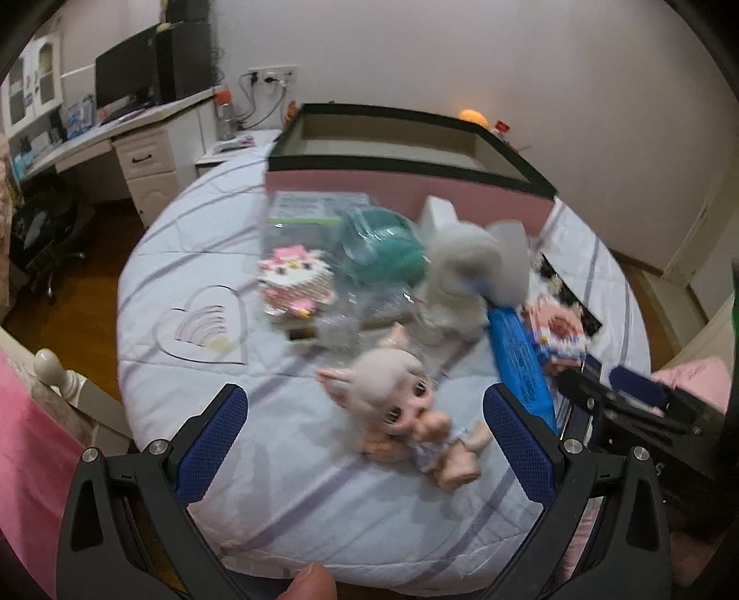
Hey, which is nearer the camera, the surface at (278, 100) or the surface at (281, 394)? the surface at (281, 394)
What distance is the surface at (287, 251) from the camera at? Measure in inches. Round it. 7 inches
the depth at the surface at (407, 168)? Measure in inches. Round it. 8 inches
